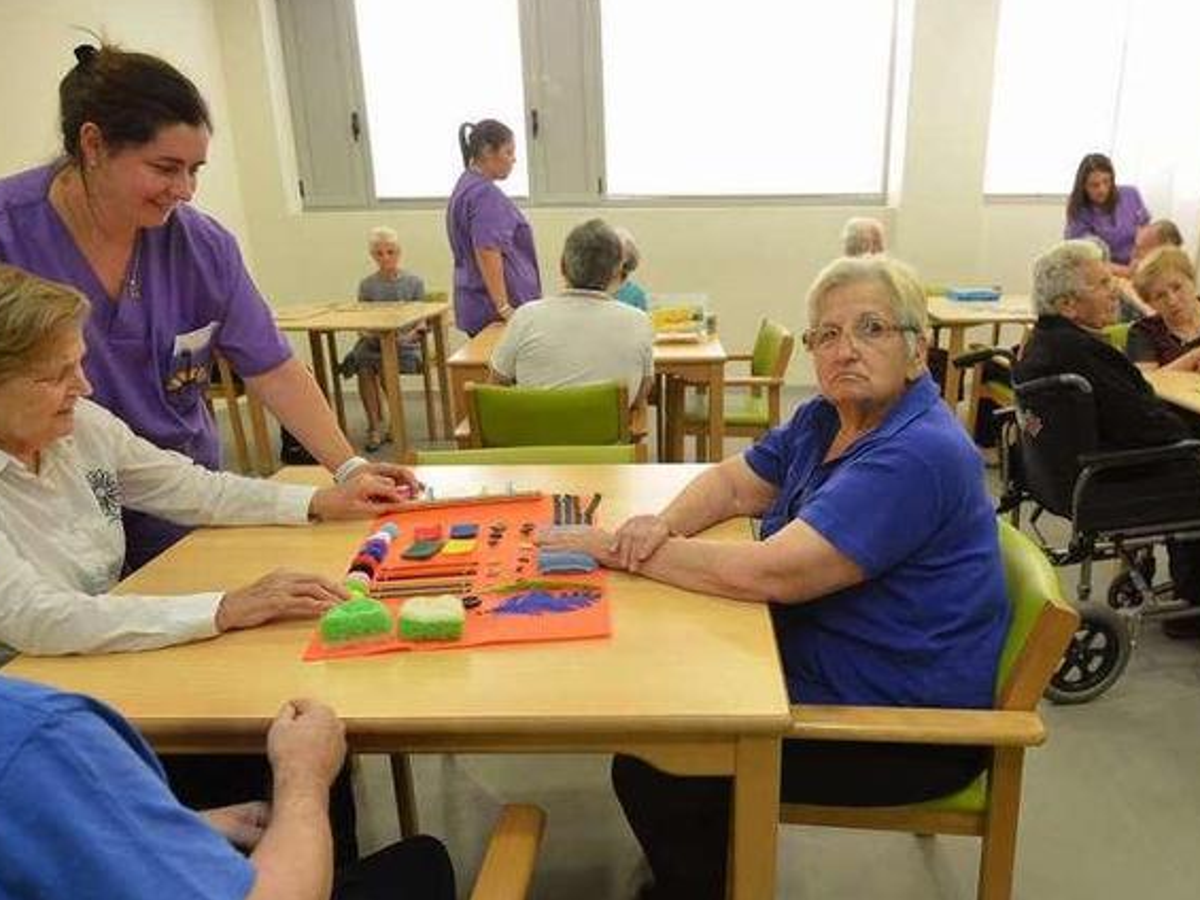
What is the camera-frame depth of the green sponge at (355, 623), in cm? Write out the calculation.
Edges: (317, 628), (392, 614)
Physical size across the view: about 9.8 cm
Size in pixels = sqrt((392 - 317)^2 + (628 - 614)^2) = 76 px
Focal length: about 950 px
Distance = focal length * physical size / size in pixels = 950 * 9.8 / 76 = 122.5 cm
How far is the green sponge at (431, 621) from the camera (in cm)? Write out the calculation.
Edges: (397, 618), (465, 618)
Physical size across the view: about 8.9 cm
Size in pixels = 465 - 397 = 68 px
Distance = focal length * physical size / size in pixels = 950 * 8.9 / 68 = 124.3 cm
